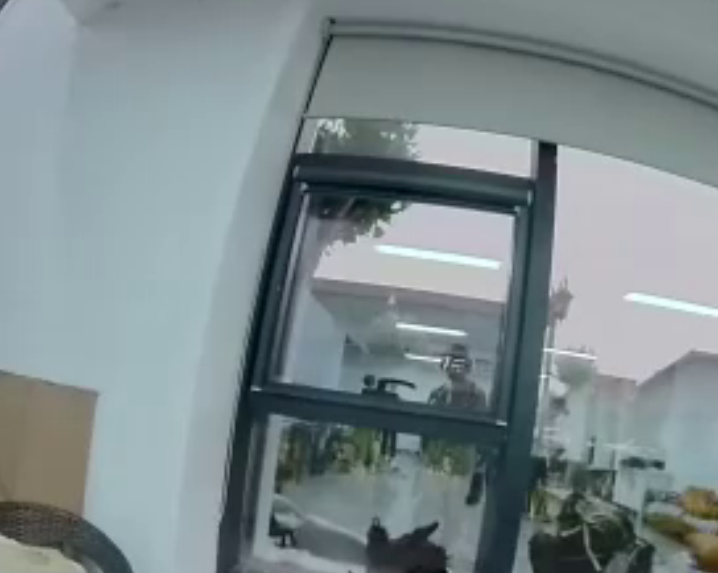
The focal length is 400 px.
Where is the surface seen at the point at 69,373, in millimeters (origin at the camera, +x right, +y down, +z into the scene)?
(-922, 224, 1131)

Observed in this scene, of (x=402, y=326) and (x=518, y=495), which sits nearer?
(x=518, y=495)

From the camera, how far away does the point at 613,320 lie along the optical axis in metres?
1.246

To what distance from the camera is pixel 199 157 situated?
1.274 meters

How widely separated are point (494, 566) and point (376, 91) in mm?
1722

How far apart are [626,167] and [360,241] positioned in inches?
41.84

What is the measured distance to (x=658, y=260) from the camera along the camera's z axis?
1289mm

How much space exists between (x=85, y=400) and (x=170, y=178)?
72.7 cm

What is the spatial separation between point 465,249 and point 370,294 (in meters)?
0.364

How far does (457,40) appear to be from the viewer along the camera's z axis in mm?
1552

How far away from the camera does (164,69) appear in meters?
1.458

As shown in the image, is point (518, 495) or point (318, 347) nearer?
point (518, 495)

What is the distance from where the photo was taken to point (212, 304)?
1111 millimetres

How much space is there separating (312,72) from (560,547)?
2016mm

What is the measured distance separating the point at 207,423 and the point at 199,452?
0.287ft

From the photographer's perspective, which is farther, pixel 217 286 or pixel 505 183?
pixel 505 183

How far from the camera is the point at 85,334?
1.161 m

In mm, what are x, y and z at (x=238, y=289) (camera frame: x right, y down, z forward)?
(-370, 1, 1247)

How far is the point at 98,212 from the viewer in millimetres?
1295

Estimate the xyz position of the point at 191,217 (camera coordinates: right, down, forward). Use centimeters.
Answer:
(-49.7, -21.6, 120.3)

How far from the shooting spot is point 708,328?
119.9cm
